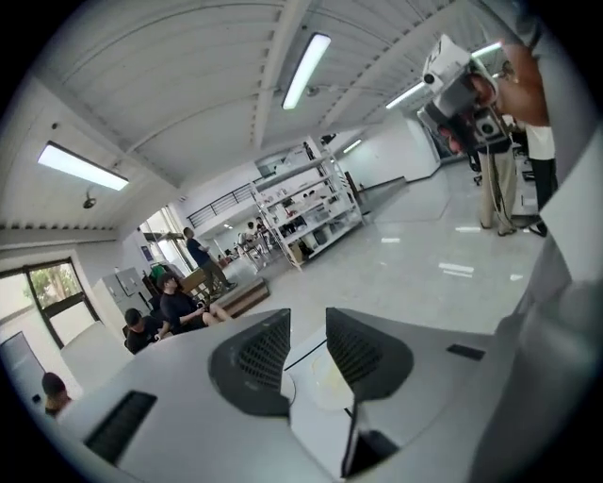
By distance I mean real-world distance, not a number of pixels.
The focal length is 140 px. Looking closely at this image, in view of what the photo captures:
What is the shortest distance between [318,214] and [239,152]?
7.432 ft

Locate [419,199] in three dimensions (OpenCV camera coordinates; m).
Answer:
(2.882, -1.017, 2.917)

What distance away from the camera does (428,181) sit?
12.516 feet

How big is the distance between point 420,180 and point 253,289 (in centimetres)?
661.5

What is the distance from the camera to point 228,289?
3201mm

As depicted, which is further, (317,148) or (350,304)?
(317,148)

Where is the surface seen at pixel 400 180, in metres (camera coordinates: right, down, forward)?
(3.979, -2.455, 4.966)

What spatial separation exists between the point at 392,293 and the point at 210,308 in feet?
8.223

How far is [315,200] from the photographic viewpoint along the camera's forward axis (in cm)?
310.2

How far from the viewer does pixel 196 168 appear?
7.723ft

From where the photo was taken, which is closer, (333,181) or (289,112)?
(289,112)

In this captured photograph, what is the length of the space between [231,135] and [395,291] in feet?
11.238

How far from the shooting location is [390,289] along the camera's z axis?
52.29 inches

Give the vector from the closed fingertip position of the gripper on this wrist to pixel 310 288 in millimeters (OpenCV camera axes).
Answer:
(89, 692, 2034)

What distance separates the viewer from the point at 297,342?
1.311 metres

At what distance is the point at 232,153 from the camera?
2.668m

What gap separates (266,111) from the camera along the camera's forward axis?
1.775 meters

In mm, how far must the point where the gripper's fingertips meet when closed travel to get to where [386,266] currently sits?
1911

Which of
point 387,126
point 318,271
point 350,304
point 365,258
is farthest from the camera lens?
point 387,126

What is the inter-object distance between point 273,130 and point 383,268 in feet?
11.202

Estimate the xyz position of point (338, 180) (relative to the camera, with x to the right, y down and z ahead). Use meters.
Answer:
(0.879, -1.518, 3.421)

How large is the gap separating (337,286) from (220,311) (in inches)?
71.97

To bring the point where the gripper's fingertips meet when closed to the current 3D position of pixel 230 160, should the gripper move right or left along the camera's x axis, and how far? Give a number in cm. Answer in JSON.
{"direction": "left", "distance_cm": 161.9}

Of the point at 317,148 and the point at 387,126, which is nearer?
the point at 317,148

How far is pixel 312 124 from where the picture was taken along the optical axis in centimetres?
316.2

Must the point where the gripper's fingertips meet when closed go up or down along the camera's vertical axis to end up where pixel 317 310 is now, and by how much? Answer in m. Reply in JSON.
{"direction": "down", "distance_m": 0.803}

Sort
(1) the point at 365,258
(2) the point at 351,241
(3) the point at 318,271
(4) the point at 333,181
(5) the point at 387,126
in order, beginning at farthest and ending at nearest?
(5) the point at 387,126
(4) the point at 333,181
(2) the point at 351,241
(3) the point at 318,271
(1) the point at 365,258
